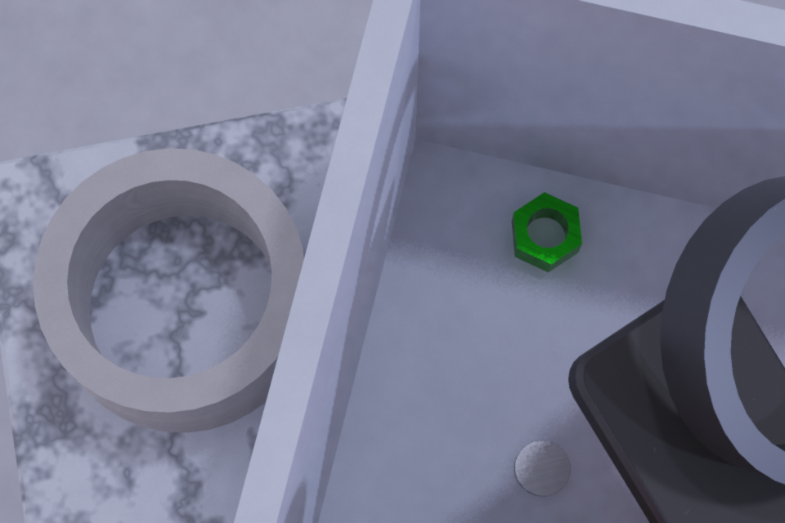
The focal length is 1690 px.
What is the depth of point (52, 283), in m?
0.626
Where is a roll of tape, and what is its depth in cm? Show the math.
Location: (128, 210)
Endpoints: (127, 420), (198, 151)
Apparent size = sqrt((198 - 127)**2 + (420 - 151)**2) = 278 px
Physical size ~ 10.5 cm
Depth = focal length * physical size / apparent size = 1690 * 10.5 / 278 = 63.8 cm
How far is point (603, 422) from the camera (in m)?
0.514
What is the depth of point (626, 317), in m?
0.668
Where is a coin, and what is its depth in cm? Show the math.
Location: (542, 468)
Endpoints: (514, 468), (570, 468)
Apparent size = 570 - 514 = 56 px
Physical size ~ 2.1 cm
Depth = focal length * physical size / apparent size = 1690 * 2.1 / 56 = 63.4 cm
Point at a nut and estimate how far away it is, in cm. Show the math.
Location: (556, 213)
Endpoints: (513, 217), (580, 247)
Apparent size = sqrt((580 - 513)**2 + (247 - 217)**2) = 73 px
Physical size ~ 2.9 cm
Depth = focal length * physical size / apparent size = 1690 * 2.9 / 73 = 67.1 cm
